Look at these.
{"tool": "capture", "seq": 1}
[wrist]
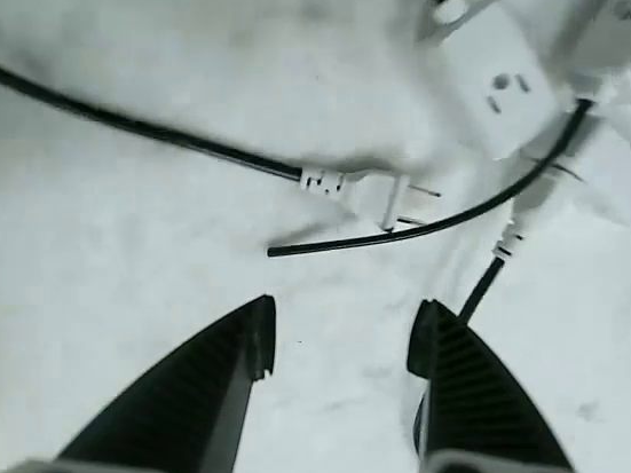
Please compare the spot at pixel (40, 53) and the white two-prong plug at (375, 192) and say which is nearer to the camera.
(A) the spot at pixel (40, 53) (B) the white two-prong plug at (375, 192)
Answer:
A
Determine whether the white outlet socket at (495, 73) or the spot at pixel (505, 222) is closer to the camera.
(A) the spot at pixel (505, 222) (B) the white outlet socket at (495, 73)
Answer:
B
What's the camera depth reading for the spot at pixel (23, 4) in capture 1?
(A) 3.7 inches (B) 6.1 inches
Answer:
B
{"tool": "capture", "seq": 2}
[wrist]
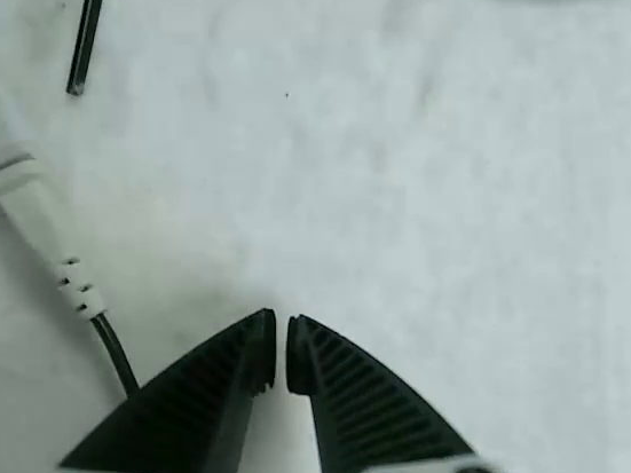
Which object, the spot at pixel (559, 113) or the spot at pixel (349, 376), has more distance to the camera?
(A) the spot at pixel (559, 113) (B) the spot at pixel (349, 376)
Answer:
A
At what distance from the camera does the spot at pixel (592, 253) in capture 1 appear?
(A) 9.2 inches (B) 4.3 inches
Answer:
A
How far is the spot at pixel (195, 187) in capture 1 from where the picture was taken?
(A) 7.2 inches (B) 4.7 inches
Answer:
A
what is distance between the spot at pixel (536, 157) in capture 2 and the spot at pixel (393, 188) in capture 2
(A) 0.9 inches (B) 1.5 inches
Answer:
B
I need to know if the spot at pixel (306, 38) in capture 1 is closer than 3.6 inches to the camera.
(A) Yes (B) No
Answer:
B
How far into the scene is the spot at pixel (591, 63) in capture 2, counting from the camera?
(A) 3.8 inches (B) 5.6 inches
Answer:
B
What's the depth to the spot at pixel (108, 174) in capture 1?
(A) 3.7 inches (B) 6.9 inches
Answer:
B
